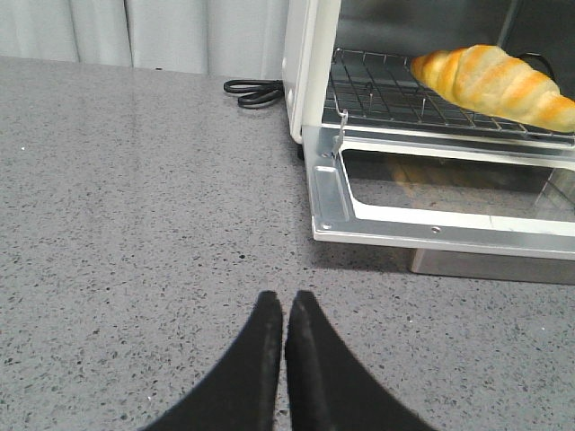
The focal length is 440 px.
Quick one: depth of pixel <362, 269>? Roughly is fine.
12 inches.
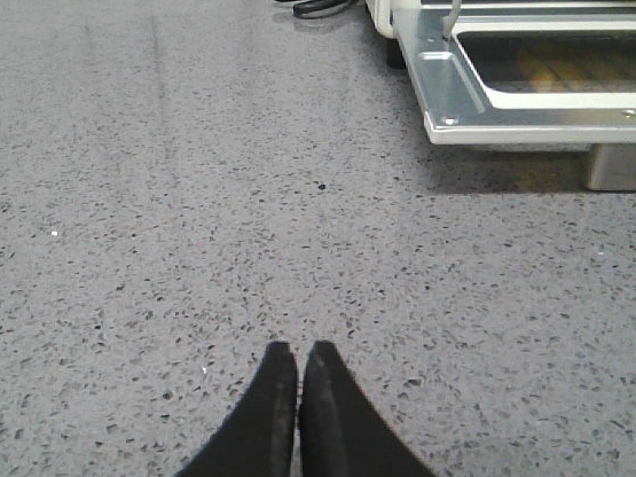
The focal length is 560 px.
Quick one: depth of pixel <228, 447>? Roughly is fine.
3 inches.
